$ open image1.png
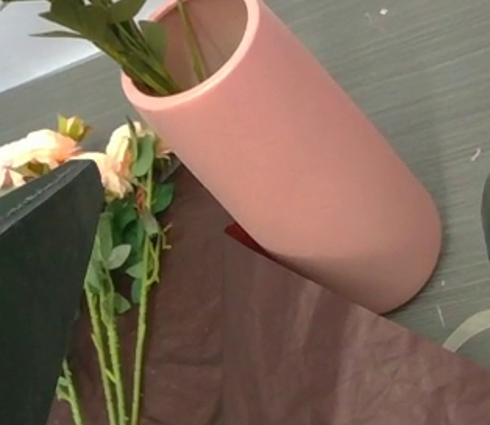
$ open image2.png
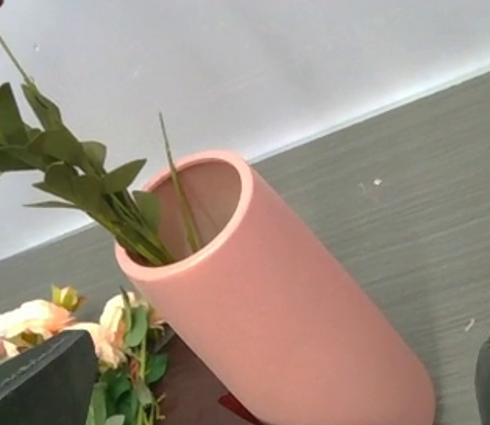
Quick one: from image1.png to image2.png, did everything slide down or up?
down
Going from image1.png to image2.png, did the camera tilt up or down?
up
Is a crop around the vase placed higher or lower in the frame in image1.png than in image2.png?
higher
